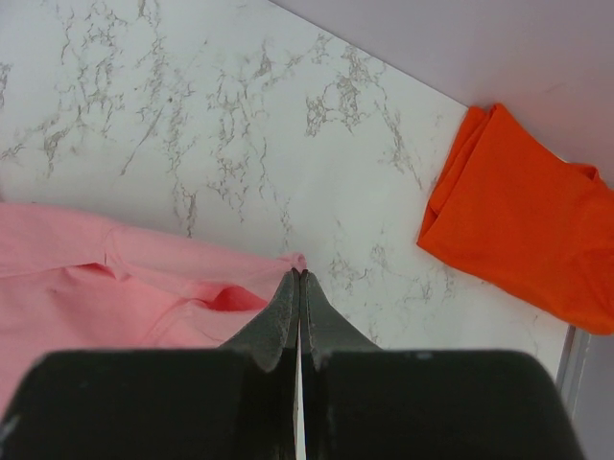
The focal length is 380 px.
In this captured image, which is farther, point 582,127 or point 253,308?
point 582,127

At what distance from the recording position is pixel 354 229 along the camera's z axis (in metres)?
0.405

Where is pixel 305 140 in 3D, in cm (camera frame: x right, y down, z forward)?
(0.0, -10.0, 41.6)

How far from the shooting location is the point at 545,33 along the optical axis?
0.345m

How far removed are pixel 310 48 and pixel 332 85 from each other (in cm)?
5.4

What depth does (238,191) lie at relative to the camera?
0.390 meters

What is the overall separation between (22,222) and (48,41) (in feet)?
0.680

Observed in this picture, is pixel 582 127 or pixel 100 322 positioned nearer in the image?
pixel 100 322

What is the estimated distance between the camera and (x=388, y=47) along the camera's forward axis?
17.20 inches

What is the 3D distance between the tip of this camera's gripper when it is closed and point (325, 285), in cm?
24.0

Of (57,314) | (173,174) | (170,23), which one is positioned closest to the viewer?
(57,314)

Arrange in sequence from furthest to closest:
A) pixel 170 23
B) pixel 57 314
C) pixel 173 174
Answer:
pixel 170 23, pixel 173 174, pixel 57 314

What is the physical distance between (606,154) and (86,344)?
58.8cm

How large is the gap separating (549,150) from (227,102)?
382 mm

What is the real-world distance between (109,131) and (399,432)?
422 millimetres

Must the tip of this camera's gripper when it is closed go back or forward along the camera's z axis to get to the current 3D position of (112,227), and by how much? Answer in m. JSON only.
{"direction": "forward", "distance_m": 0.163}

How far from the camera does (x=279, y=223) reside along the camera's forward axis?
0.391 m

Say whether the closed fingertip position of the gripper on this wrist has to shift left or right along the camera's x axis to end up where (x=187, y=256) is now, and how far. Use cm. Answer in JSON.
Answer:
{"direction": "left", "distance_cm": 9.6}

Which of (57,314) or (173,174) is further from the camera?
(173,174)

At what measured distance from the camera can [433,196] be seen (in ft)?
1.353

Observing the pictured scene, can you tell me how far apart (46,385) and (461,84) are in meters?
0.494

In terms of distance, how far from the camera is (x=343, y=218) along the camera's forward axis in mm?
405

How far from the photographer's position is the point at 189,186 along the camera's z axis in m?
0.382

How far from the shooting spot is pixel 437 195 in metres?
0.410

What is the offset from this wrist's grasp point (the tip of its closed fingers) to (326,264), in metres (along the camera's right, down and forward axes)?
(0.024, 0.015, 0.242)

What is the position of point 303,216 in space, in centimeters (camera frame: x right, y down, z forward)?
(-0.2, -1.6, 39.7)

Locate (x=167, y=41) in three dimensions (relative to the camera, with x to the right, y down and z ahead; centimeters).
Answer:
(-15.2, -20.9, 41.1)
